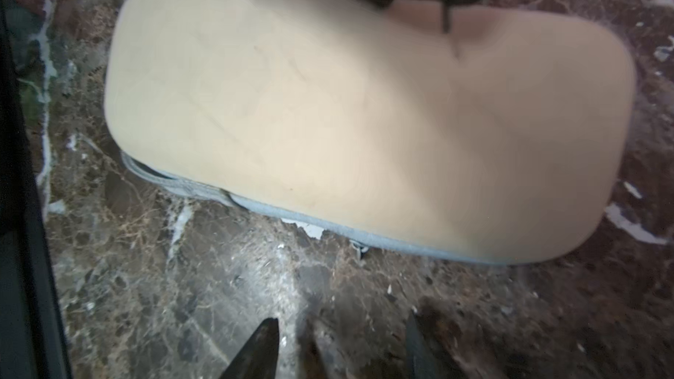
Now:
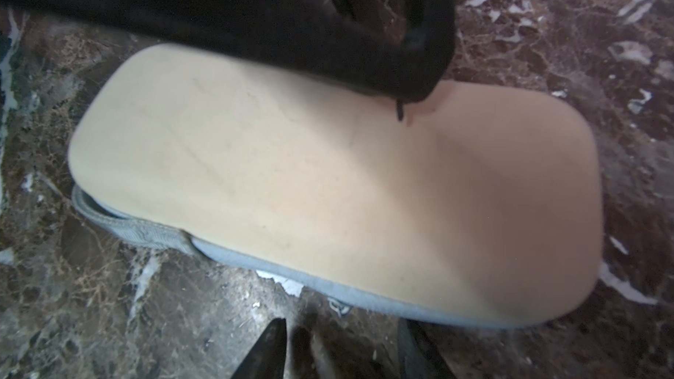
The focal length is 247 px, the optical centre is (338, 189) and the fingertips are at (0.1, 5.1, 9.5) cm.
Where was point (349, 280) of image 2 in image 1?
[367, 228]
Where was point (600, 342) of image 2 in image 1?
[606, 278]
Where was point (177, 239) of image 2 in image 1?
[218, 195]
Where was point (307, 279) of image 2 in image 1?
[332, 226]
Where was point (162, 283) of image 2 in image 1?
[196, 228]
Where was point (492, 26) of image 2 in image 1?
out of view
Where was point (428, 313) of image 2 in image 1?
[437, 253]
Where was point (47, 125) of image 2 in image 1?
[84, 90]
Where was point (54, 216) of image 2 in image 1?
[97, 172]
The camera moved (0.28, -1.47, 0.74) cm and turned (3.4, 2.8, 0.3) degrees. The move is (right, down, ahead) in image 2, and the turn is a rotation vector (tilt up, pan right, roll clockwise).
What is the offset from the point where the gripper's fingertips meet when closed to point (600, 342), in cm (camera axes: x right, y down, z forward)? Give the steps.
Same point in image 1: (606, 278)
Lens distortion: small
Without the rotation = (606, 278) rotated by (-3.4, -2.8, -0.3) degrees = (587, 289)
Shift in y = 289 - 342 = -53 px
Pixels from centre = 289 - 189 = 100 px
Depth = (focal length * move down - pixels from centre * move ahead) / shift = (247 * (-1.47) - 100 * 0.74) / (-53) = (-363.09 - 74) / (-53) = -437.09 / (-53) = 8.2 cm
Right of the camera: about 8.7 cm
Down from the camera: about 4.8 cm
Offset = (right, down, depth) - fingertips = (8.7, 4.8, 8.2) - (0.1, 5.1, 9.5) = (8.6, -0.3, -1.3) cm
Would the fingertips close on that exact spot? no
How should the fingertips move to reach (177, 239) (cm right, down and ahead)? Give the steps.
Same point in image 1: (218, 195)
Lens distortion: small, but non-square pixels can throw off triangulation
Depth by eye: about 9.1 cm
Right of the camera: about -6.0 cm
Down from the camera: about 1.7 cm
Offset = (right, down, depth) - fingertips = (-6.0, 1.7, 9.1) - (0.1, 5.1, 9.5) = (-6.1, -3.4, -0.4) cm
Would the fingertips close on that exact spot? no
